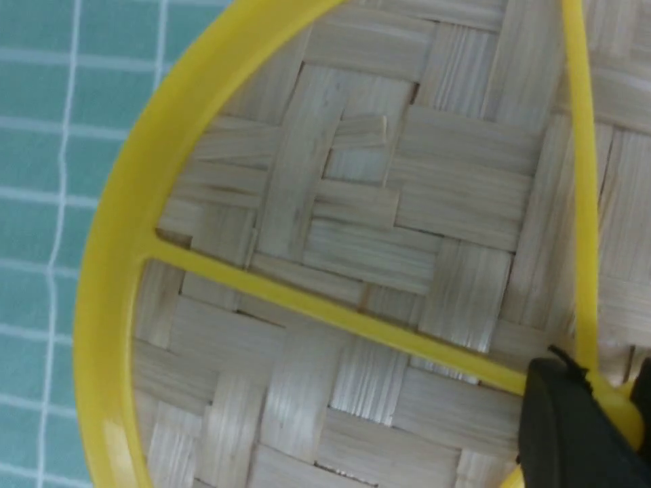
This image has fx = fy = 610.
What's the distance from my viewpoint to point 600,135?
A: 0.08 m
B: 0.13 m
B
What's the distance from my viewpoint to point 603,290?
A: 0.07 m
B: 0.13 m
C: 0.26 m
B
What's the distance from my viewpoint to point 445,413?
A: 0.08 m
B: 0.14 m
C: 0.24 m
B
What's the distance from my viewpoint to point 583,26?
A: 0.57 m
B: 0.13 m
C: 0.27 m
D: 1.16 m
B
What's the distance from my viewpoint to point 475,238?
A: 0.38 m
B: 0.64 m
C: 0.14 m
D: 0.23 m
C
What's the distance from my viewpoint to point 465,358?
A: 0.23 m
B: 0.60 m
C: 0.37 m
D: 0.14 m
D
Point 543,293 is how far from the camera?
A: 0.29 m
B: 0.13 m
C: 0.03 m
D: 0.06 m
B
